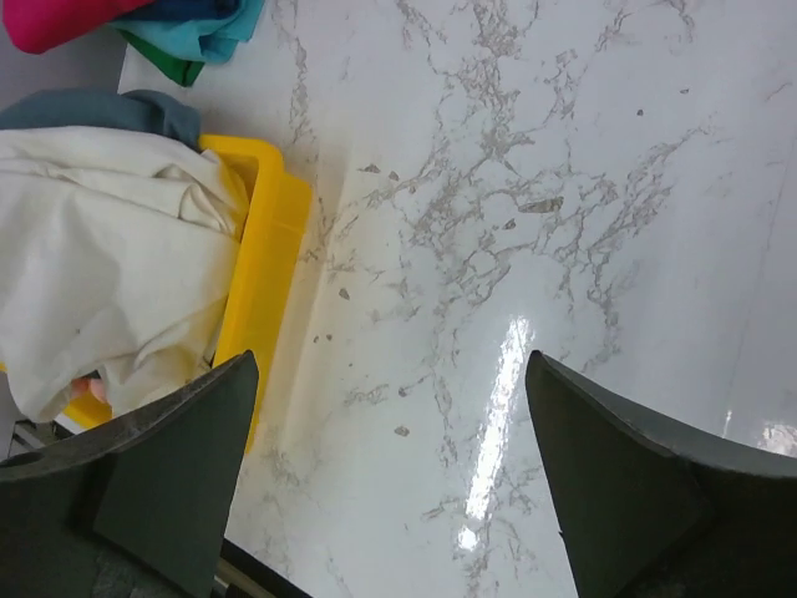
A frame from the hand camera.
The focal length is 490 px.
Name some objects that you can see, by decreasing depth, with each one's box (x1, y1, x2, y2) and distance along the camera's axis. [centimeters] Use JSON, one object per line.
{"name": "green cloth", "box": [120, 31, 204, 87], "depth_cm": 44.4}
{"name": "turquoise cloth", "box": [111, 0, 264, 64], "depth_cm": 41.7}
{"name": "dark teal cloth", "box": [0, 88, 200, 151], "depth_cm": 36.0}
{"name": "white cloth", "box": [0, 127, 248, 421], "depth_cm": 34.3}
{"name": "yellow plastic bin", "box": [65, 136, 311, 451], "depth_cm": 33.2}

